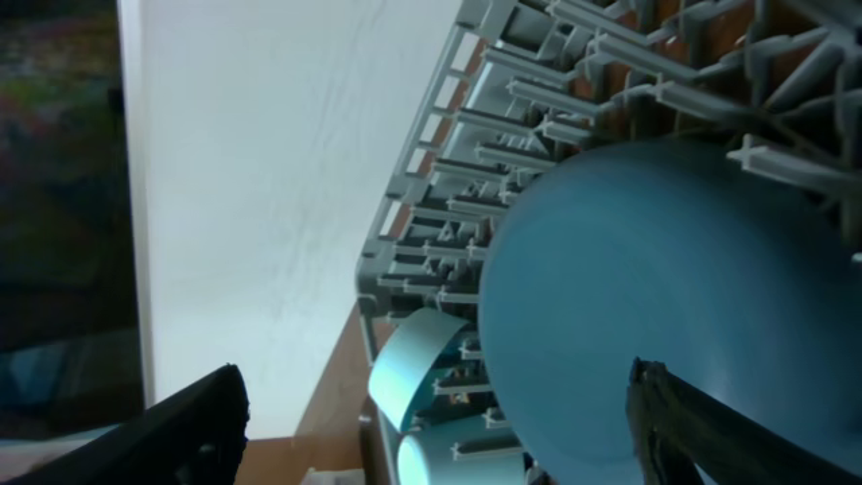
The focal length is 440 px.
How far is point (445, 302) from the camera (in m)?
0.45
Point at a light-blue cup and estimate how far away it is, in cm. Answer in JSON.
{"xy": [402, 379], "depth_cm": 35.9}
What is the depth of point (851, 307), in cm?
14.8
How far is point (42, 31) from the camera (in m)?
0.48
